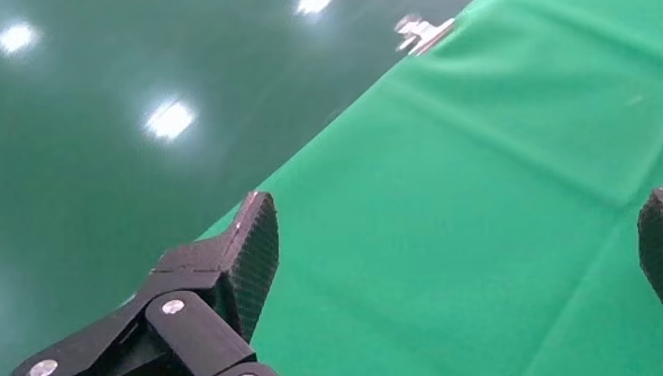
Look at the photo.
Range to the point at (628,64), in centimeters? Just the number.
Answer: 67.9
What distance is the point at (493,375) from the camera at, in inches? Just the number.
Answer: 18.5
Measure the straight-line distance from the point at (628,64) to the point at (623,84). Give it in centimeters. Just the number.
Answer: 4.0
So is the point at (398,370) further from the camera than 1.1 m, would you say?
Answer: no
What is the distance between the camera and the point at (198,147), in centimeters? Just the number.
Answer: 63.6
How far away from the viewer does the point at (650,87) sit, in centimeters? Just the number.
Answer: 65.2
